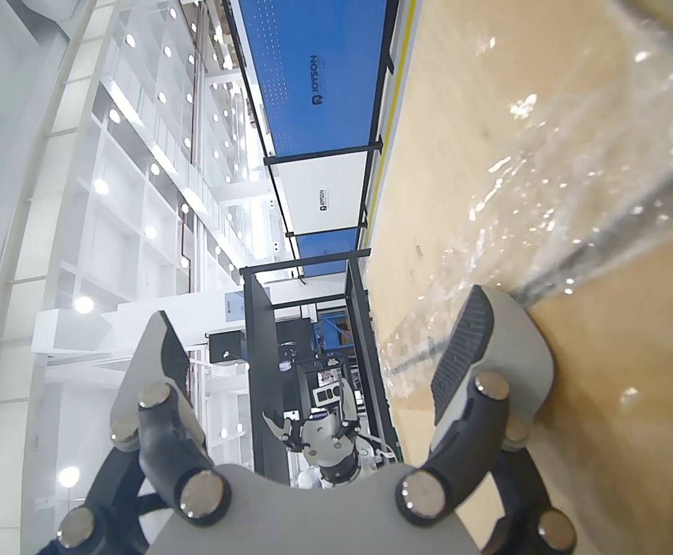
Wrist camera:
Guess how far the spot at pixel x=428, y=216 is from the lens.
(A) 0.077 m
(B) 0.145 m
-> (B) 0.145 m
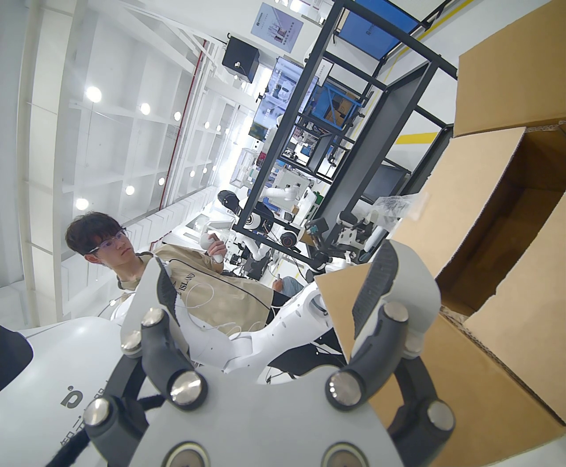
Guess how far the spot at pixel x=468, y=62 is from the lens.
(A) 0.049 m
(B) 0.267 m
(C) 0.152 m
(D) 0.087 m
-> (B) 0.267 m
